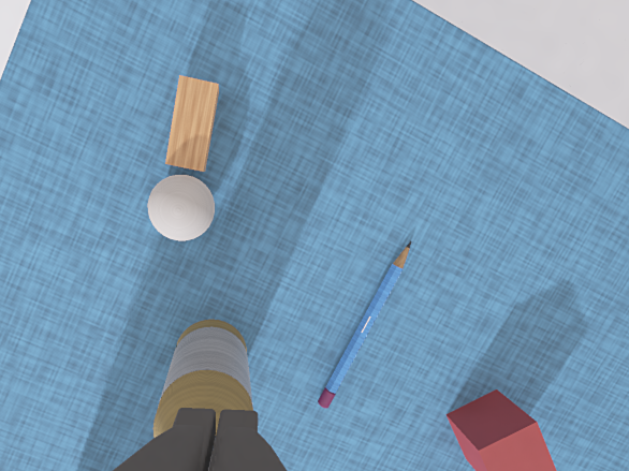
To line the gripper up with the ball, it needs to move 0.04 meters to the left.
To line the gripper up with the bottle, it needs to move 0.02 meters to the left.
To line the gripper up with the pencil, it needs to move 0.08 meters to the right.
